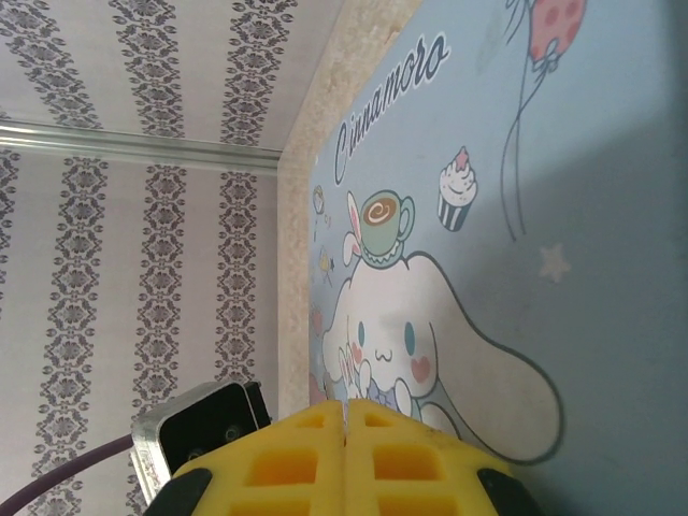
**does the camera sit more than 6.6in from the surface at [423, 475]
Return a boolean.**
false

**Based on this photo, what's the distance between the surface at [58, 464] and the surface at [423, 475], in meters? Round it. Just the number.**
0.80

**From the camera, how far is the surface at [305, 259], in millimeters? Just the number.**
548

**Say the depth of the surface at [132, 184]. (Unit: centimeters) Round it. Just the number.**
77

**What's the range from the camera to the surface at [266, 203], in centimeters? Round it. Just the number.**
84

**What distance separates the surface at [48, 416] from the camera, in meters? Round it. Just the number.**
0.66

